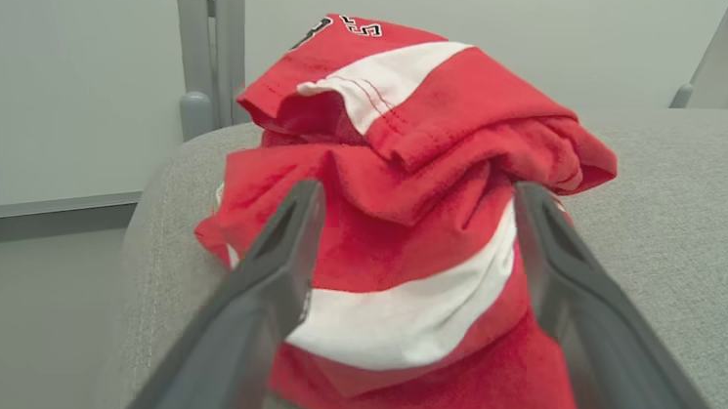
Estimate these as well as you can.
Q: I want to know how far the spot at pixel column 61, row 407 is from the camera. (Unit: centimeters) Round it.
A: 55 cm.
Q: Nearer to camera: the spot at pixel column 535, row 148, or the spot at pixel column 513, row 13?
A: The spot at pixel column 535, row 148.
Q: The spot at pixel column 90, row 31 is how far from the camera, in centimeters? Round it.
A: 57 cm.
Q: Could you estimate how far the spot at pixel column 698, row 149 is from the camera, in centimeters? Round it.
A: 43 cm.
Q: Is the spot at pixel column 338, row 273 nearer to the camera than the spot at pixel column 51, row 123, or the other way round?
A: The spot at pixel column 338, row 273.
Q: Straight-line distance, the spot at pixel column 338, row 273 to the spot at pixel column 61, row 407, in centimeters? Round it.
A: 53 cm.
